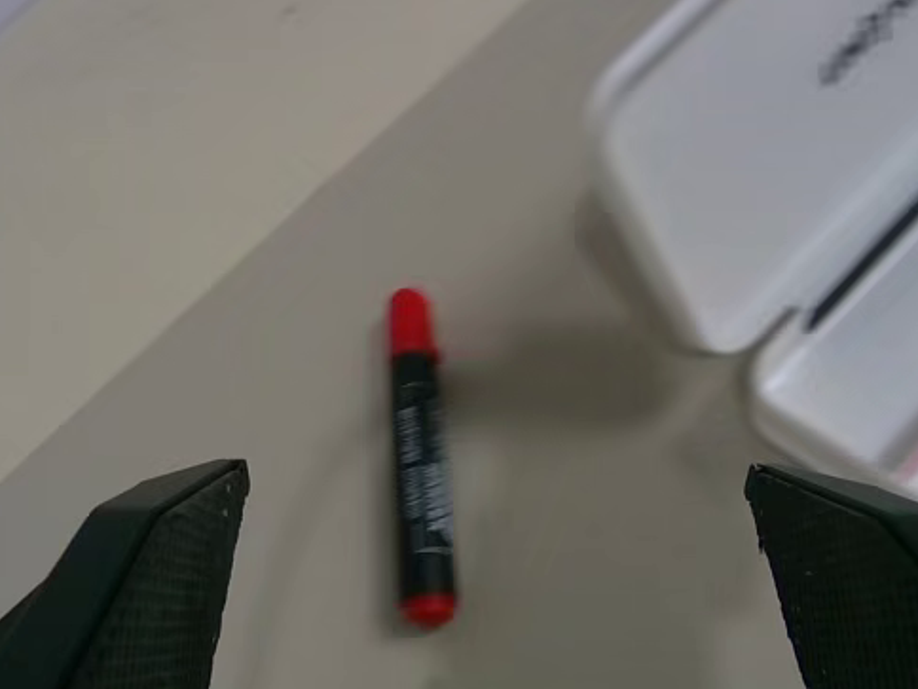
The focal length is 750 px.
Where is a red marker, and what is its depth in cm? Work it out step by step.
Pixel: (422, 458)
Edge pixels: (393, 460), (446, 458)
Size in pixels = sqrt((446 - 393)^2 + (460 - 458)^2) = 53 px
True size ≈ 1.8 cm
Depth = focal length * true size / size in pixels = 750 * 1.8 / 53 = 25.5 cm
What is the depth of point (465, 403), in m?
0.26
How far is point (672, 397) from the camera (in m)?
0.23
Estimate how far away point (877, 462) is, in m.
0.20
